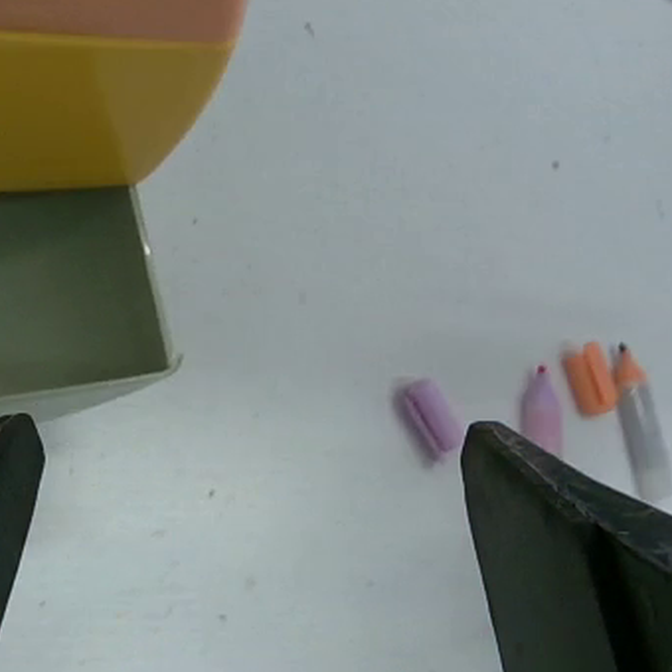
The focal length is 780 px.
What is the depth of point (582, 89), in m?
0.594
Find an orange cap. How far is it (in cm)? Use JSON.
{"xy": [591, 382], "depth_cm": 48.6}
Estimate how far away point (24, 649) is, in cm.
30.6
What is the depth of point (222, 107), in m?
0.428
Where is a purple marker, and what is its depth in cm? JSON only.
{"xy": [423, 402], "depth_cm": 41.4}
